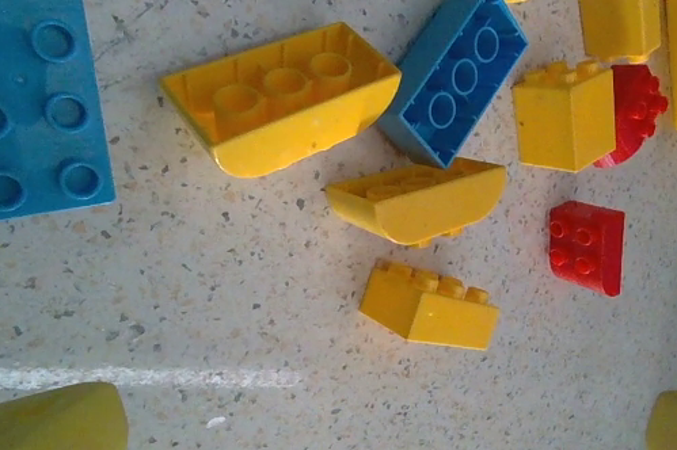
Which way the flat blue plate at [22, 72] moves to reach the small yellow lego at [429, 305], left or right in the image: right.
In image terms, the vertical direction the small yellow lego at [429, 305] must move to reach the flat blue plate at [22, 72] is up.
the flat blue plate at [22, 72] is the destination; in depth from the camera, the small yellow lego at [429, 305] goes closer
